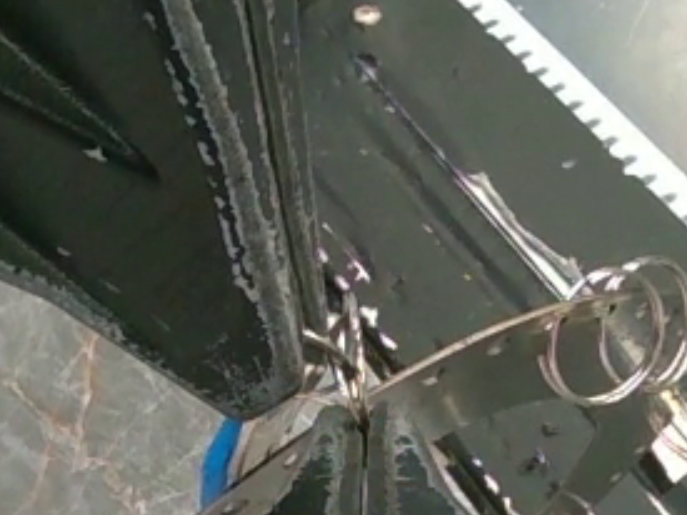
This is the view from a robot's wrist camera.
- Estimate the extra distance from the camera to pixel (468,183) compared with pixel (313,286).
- approx. 27.6 cm
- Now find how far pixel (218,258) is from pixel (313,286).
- approx. 1.6 cm
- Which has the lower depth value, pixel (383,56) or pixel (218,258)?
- pixel (218,258)
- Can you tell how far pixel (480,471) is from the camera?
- approx. 34.3 cm
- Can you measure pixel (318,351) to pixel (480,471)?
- approx. 22.8 cm
